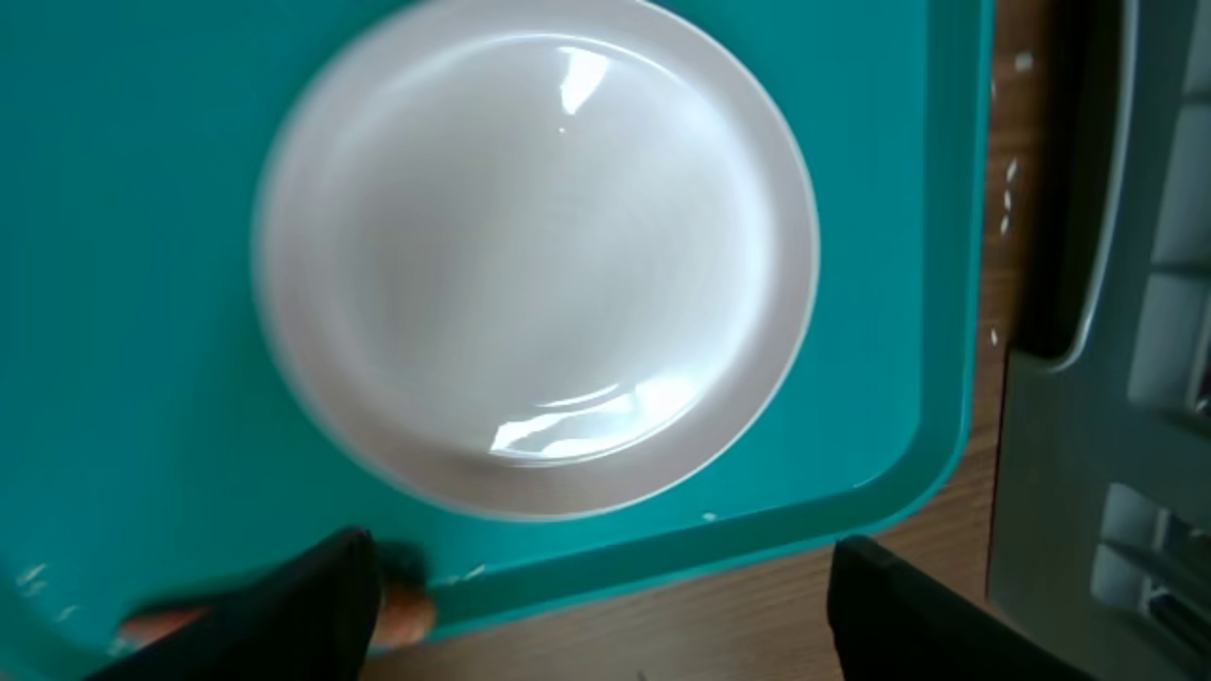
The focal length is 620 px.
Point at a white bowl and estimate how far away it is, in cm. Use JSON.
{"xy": [540, 252], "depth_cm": 22.3}
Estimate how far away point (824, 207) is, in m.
0.231
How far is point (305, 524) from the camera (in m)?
0.254
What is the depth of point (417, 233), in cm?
21.4
